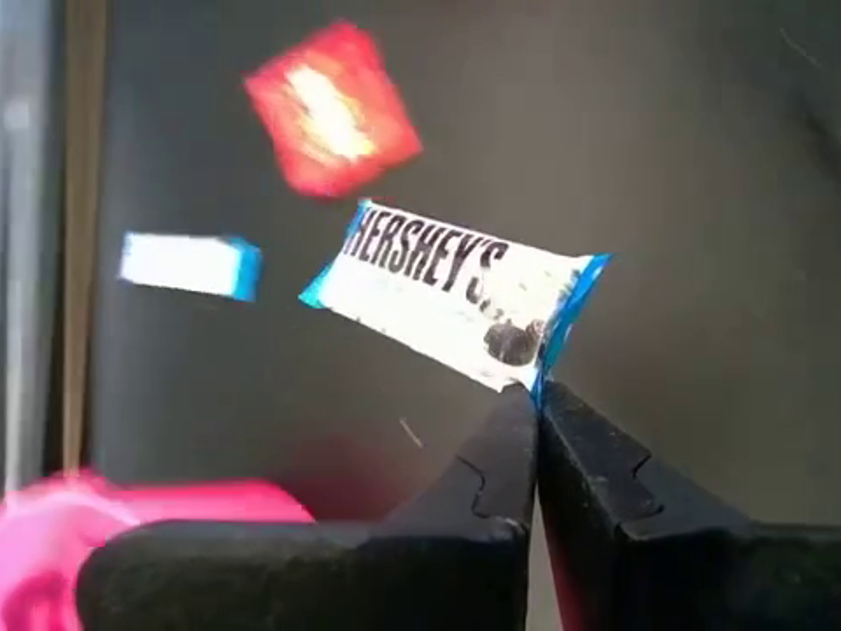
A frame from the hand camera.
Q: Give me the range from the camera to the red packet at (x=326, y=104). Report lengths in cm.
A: Roughly 34.5 centimeters
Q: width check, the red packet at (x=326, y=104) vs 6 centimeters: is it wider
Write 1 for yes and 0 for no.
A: 1
